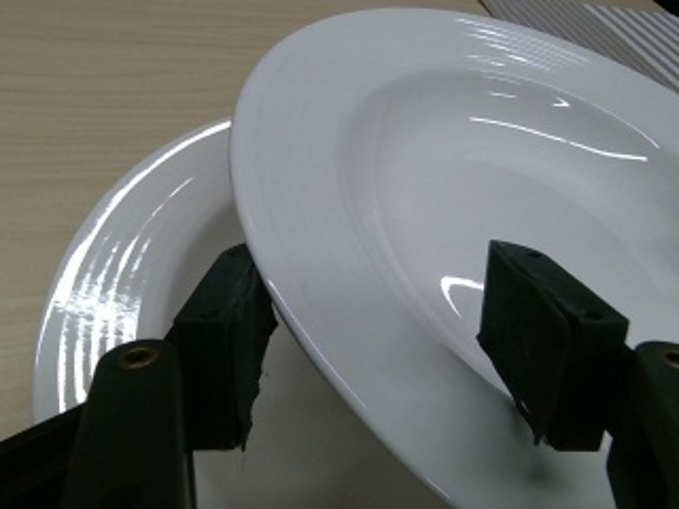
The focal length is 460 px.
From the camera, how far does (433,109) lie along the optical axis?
176mm

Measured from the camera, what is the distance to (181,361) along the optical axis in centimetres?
7.3

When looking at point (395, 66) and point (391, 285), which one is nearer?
point (391, 285)

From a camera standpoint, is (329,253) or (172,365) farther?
(329,253)

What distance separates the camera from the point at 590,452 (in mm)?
82

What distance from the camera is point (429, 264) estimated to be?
14.4 cm

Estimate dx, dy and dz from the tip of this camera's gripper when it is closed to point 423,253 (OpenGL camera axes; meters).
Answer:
(0.016, 0.008, -0.032)

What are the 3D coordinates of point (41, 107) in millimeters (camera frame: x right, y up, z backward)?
(-149, 74, -229)

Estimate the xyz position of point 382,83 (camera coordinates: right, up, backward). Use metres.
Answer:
(0.015, 0.059, -0.158)

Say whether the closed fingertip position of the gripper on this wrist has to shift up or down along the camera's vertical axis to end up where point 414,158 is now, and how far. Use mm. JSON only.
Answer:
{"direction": "up", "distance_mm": 43}

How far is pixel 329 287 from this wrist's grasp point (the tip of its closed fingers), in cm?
2.6

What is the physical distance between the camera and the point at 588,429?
0.073 m

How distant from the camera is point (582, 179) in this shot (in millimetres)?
189

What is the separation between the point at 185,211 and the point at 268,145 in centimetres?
7.1

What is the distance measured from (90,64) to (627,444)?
29.4cm

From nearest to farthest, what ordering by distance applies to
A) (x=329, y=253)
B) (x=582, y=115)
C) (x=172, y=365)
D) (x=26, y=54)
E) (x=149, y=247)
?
1. (x=172, y=365)
2. (x=329, y=253)
3. (x=149, y=247)
4. (x=582, y=115)
5. (x=26, y=54)

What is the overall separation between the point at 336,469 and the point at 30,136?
202 mm

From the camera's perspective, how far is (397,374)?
8.5 cm

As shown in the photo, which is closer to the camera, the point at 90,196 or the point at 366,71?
the point at 366,71

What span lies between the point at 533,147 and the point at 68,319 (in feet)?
0.589

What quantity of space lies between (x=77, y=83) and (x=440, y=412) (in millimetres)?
255

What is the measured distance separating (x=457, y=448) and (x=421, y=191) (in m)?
0.103

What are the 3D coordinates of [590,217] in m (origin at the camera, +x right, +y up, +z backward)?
(0.101, 0.015, -0.183)

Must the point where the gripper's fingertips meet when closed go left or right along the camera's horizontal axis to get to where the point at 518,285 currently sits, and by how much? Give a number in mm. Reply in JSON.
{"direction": "right", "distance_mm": 21}

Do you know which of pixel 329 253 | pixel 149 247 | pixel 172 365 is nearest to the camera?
pixel 172 365

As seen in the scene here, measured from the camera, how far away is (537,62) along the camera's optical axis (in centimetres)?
19.3

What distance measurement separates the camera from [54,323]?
0.129 meters
